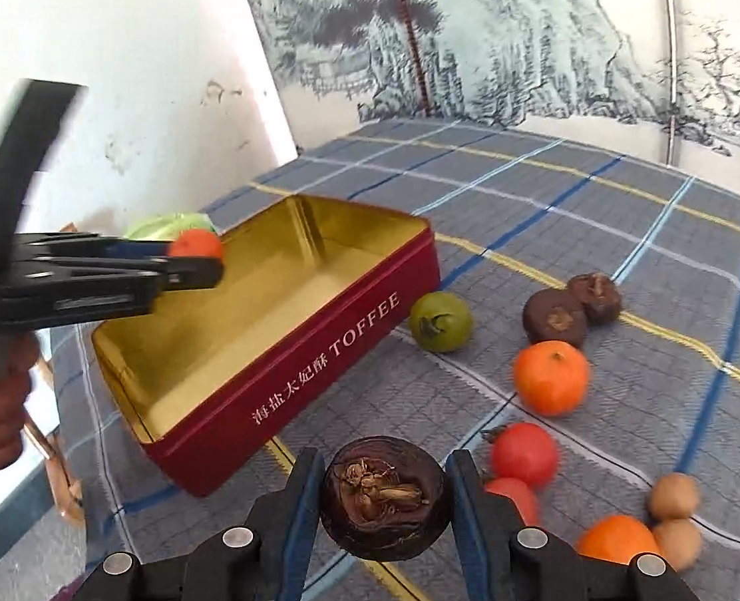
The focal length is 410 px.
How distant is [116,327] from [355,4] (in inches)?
31.94

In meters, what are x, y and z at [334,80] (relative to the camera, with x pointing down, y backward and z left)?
(-0.545, -0.908, 0.089)

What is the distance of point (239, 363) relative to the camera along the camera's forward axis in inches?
11.22

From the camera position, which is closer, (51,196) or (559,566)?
(559,566)

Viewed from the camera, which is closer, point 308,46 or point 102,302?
point 102,302

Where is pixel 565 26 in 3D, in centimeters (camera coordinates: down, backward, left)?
(-46.9, -51.6, -31.4)

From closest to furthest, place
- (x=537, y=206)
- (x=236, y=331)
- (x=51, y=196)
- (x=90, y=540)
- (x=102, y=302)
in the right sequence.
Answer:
(x=102, y=302)
(x=90, y=540)
(x=236, y=331)
(x=537, y=206)
(x=51, y=196)

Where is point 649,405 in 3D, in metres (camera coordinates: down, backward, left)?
(0.053, -0.183, -0.155)

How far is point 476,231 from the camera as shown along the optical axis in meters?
0.361

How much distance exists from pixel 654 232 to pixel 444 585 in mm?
345

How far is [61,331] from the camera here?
16.45 inches

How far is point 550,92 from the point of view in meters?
0.614

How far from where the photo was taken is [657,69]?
45.6 centimetres

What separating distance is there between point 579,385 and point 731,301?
18.7 centimetres

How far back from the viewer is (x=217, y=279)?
0.767ft

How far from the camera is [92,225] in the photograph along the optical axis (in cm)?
89.6

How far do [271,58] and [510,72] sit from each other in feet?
2.204

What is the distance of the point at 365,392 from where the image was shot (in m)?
0.239

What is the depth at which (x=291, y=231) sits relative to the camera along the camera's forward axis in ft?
1.316

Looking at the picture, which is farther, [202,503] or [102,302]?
[202,503]

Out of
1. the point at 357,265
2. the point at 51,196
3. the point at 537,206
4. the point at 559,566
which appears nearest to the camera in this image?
the point at 559,566

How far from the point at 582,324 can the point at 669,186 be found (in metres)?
0.326

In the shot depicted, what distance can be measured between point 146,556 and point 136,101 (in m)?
1.091
